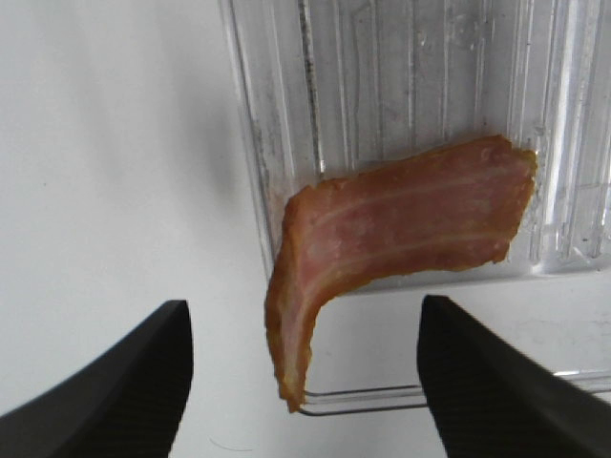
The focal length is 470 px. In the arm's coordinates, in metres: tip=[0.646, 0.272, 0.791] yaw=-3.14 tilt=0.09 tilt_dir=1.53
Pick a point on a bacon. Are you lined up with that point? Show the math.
Bacon: pixel (442, 209)
Going straight down, the gripper lands at: (303, 309)
Offset right in the picture ~ 0.048 m
Offset up in the picture ~ 0.010 m
Picture right, in the arm's axes = (cos(yaw), sin(yaw)) = (cos(-3.14), sin(-3.14)) = (-1.000, -0.002)
Picture up, in the arm's axes = (-sin(yaw), cos(yaw)) = (0.002, -1.000)
Move = offset right * picture right + offset up * picture up = 0.048 * (-1.000, -0.002) + 0.010 * (0.002, -1.000) = (-0.048, -0.010) m
Target = tip + move = (0.646, 0.272) + (-0.048, -0.010) = (0.598, 0.262) m
Length of the move = sqrt((-0.048)**2 + (-0.010)**2) = 0.049 m
Lined up (within 0.02 m)? 0.049 >= 0.02, so no
